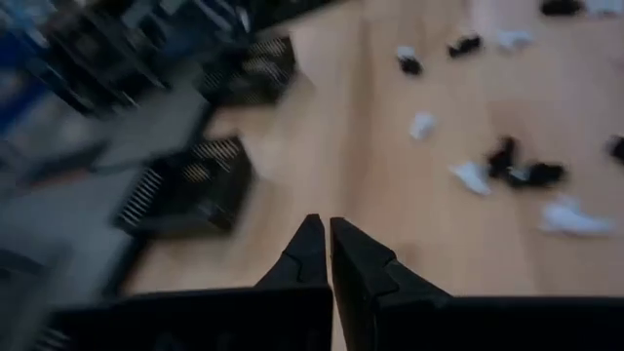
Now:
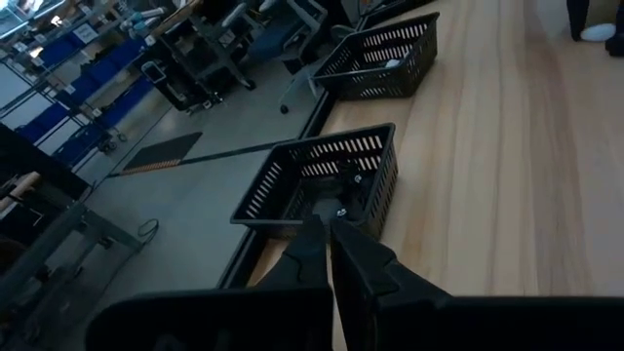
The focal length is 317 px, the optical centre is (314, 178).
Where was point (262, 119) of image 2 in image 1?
[180, 122]
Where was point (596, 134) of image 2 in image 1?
[386, 131]
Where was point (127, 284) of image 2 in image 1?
[31, 315]
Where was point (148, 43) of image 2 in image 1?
[37, 41]
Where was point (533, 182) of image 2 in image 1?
[343, 171]
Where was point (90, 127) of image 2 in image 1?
out of view
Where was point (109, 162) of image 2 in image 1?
out of view
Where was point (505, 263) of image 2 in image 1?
hidden
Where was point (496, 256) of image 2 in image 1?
hidden
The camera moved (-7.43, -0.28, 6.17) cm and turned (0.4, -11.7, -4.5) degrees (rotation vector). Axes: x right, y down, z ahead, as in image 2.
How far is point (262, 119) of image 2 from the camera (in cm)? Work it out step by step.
Same point in image 1: (180, 122)
Lens distortion: small
Corrected for the turn = (180, 122) rotated by (-0.4, 11.7, 4.5) degrees = (256, 120)
Disparity in x = 256 - 262 = -6 px, too small to triangulate
Estimated depth ~ 275.6 cm
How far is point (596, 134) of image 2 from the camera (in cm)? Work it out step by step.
Same point in image 1: (386, 131)
Lens distortion: small
Corrected for the turn = (386, 131) rotated by (-0.4, 11.7, 4.5) degrees = (462, 139)
Disparity in x = 462 - 596 = -134 px
Pixels from centre = 462 - 314 = 148 px
Depth = (focal length * move right - pixels from centre * move ahead) / disparity = (317 * (-7.43) - 148 * 6.17) / (-134) = (-2355.31 - 913.16) / (-134) = -3268.47 / (-134) = 24.4 cm
